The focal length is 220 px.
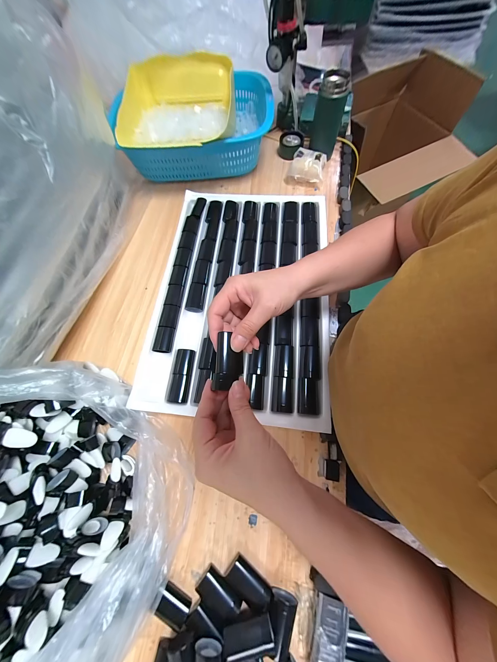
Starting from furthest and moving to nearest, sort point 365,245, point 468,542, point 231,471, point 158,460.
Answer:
point 158,460 > point 365,245 > point 231,471 > point 468,542

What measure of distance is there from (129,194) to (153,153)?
0.120 meters

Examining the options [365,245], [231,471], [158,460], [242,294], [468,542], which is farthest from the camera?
[158,460]

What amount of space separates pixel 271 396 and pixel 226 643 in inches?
11.72

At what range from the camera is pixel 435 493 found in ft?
0.470

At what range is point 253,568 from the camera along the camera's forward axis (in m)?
0.310

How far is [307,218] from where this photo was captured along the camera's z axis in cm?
50.8

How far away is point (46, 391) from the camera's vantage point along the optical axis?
0.940ft

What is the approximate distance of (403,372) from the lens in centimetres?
17.5

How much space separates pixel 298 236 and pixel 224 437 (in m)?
0.427

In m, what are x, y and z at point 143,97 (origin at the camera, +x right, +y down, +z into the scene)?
(-0.267, -0.595, 0.562)

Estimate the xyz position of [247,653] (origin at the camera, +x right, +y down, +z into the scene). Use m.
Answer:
(-0.001, 0.387, 0.264)

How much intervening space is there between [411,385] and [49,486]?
0.451m

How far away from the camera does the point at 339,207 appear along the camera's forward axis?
1.720 feet

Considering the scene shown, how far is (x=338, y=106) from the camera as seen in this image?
1.552 feet

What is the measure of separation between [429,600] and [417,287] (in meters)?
0.266

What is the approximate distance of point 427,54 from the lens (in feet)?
3.282

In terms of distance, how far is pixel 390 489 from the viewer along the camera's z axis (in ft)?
0.540

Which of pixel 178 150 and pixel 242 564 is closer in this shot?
pixel 242 564

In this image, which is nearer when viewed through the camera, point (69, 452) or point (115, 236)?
point (69, 452)

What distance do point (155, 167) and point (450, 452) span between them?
2.351 feet

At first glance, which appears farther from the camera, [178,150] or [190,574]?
[178,150]

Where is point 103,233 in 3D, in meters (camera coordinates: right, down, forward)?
(-0.309, -0.208, 0.472)
